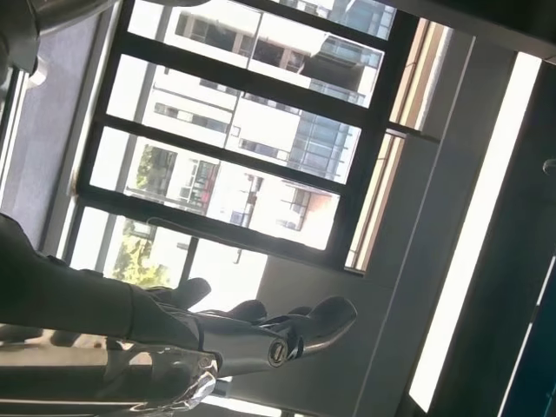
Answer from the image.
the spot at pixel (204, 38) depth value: 2.72 m
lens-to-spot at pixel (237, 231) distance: 2.73 m
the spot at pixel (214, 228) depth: 2.73 m
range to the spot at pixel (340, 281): 2.72 m
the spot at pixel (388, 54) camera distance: 2.73 m
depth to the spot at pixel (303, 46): 2.73 m
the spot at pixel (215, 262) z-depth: 2.80 m
